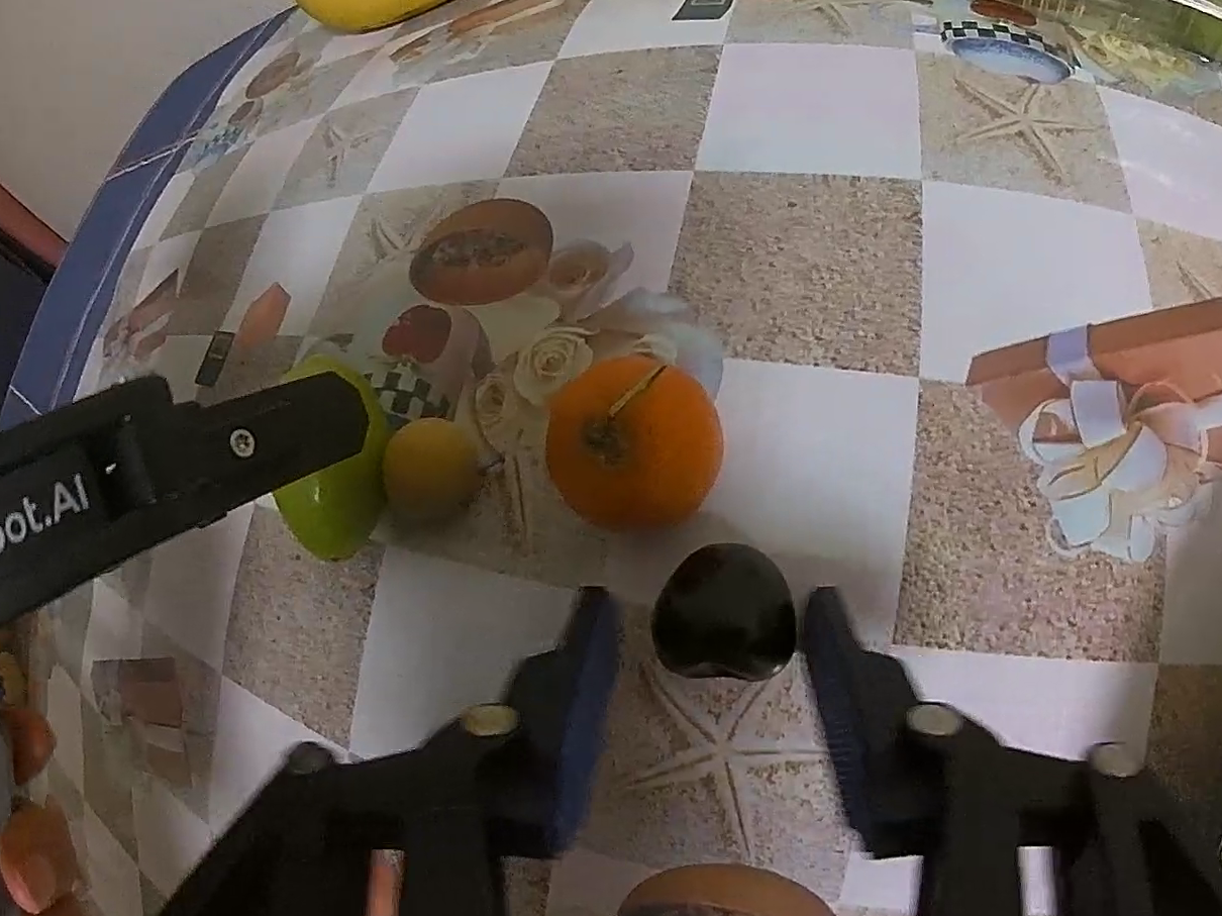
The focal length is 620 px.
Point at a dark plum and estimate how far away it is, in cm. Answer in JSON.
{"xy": [724, 625], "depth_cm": 11.1}
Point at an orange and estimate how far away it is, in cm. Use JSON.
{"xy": [633, 438], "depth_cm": 11.5}
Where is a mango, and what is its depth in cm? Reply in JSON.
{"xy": [333, 505], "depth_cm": 13.1}
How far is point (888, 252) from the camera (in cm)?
15.0
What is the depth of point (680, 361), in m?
0.15
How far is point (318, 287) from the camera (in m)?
0.19
